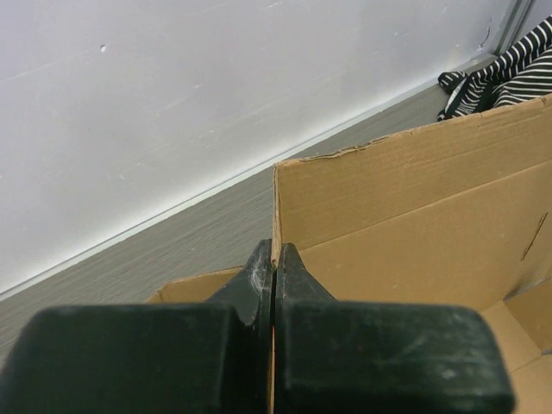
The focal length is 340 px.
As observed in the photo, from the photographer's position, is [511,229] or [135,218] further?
[135,218]

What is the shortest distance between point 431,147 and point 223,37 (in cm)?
30.7

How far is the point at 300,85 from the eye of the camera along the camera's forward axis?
0.496 metres

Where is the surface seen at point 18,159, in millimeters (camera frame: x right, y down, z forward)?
(-279, -53, 361)

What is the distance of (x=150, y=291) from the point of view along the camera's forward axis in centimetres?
42.2

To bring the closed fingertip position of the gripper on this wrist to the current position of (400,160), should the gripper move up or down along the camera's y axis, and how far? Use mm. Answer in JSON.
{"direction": "up", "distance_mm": 42}

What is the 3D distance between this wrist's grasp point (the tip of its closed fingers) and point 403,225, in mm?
100

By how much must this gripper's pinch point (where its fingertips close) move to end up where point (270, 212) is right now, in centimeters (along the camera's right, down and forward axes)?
(-0.6, -1.1, 32.9)

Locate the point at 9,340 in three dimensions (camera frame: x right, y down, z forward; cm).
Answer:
(-32.1, 15.8, 40.0)

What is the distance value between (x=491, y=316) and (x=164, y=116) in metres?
0.439

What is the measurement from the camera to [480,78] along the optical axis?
0.556 meters

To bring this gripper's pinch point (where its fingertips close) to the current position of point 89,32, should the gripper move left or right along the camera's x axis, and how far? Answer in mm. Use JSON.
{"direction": "left", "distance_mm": 177}

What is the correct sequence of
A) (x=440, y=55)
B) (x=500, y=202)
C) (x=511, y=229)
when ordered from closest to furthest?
(x=500, y=202), (x=511, y=229), (x=440, y=55)

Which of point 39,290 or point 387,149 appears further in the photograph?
point 39,290

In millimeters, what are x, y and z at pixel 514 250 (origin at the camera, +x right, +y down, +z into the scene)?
(208, 37, 292)

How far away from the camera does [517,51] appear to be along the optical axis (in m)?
0.522

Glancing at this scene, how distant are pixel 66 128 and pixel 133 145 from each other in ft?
0.246

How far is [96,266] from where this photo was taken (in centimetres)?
45.1

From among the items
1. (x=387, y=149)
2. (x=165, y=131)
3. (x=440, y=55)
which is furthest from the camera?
(x=440, y=55)

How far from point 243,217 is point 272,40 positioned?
0.771 feet

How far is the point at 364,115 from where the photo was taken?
1.927 ft

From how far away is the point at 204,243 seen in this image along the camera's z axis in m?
0.457

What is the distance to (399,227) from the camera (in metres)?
0.208

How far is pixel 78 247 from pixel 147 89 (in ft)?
0.804

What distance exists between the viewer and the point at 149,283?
42.8 cm

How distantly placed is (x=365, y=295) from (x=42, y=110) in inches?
14.15
